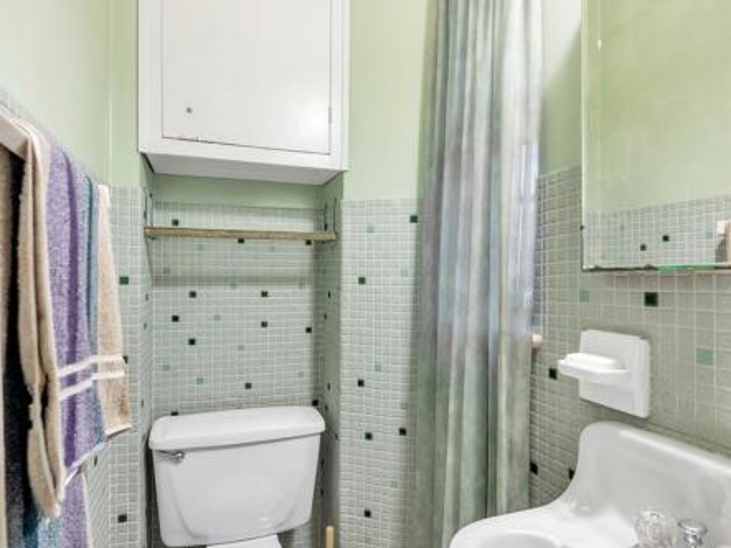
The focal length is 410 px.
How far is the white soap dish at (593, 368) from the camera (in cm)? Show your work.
Endpoints: (557, 363), (628, 374)
Physical size ≈ 13.3 cm
Size in pixels = √((628 − 557)² + (374 − 363)²) = 72 px
Depth = focal length × physical size / size in pixels = 410 × 13.3 / 72 = 75.7 cm
